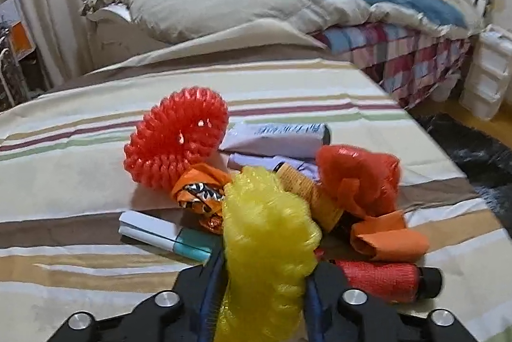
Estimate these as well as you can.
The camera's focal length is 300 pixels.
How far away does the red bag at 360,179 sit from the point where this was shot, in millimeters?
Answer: It's 155 mm away.
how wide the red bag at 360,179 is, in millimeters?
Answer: About 37 mm, judging by the image.
